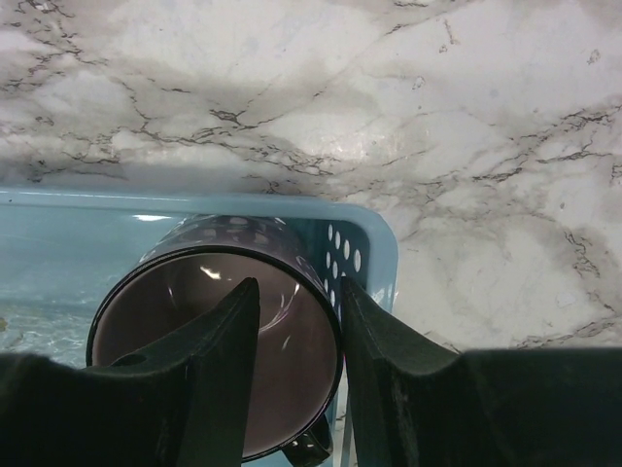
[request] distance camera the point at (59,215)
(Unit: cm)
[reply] 19.8 cm
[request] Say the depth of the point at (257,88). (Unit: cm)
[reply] 19.6 cm
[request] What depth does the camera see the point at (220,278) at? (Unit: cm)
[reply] 20.6 cm
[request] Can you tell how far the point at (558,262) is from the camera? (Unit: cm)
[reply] 24.2 cm
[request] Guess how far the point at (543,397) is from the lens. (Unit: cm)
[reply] 3.2 cm
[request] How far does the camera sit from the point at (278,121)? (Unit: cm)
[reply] 20.1 cm
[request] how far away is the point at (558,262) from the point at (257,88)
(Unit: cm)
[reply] 21.3 cm
